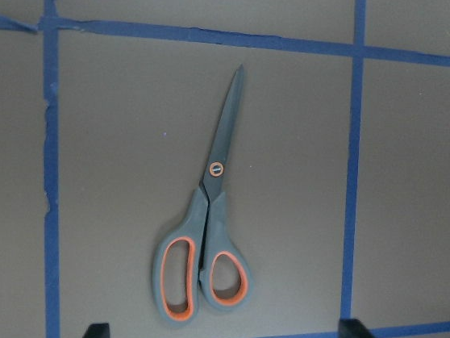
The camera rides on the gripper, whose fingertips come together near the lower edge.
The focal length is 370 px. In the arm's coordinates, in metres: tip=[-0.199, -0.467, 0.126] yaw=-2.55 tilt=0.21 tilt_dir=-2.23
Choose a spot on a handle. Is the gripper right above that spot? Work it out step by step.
Handle: pixel (189, 231)
Going straight down, the gripper lands at: (177, 262)
Error right in the picture ≈ 0.009 m
Error up in the picture ≈ 0.024 m
Picture right, in the arm's axes = (cos(yaw), sin(yaw)) = (cos(-2.55), sin(-2.55)) = (-0.830, -0.558)
Picture up, in the arm's axes = (-sin(yaw), cos(yaw)) = (0.558, -0.830)
Move = error right × picture right + error up × picture up = 0.009 × (-0.830, -0.558) + 0.024 × (0.558, -0.830) = (0.006, -0.025) m
Goal = tip + move = (-0.199, -0.467) + (0.006, -0.025) = (-0.193, -0.492) m
Length of the move = √(0.006² + (-0.025)²) = 0.026 m
Lined up (within 0.02 m)? 0.026 ≥ 0.02, so no
